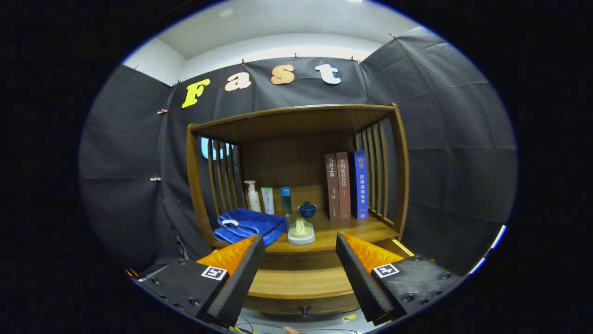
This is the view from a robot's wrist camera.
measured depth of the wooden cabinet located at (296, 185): 26.7 in.
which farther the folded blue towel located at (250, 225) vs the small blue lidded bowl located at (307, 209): The small blue lidded bowl.
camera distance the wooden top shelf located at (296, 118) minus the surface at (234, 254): 11.3 in.
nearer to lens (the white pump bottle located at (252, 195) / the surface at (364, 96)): The white pump bottle located at (252, 195).
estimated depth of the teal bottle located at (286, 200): 23.0 in.
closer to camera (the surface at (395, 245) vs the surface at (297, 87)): The surface at (395, 245).
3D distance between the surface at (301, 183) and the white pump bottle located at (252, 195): 8.8 in.
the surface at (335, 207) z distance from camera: 19.9 in.
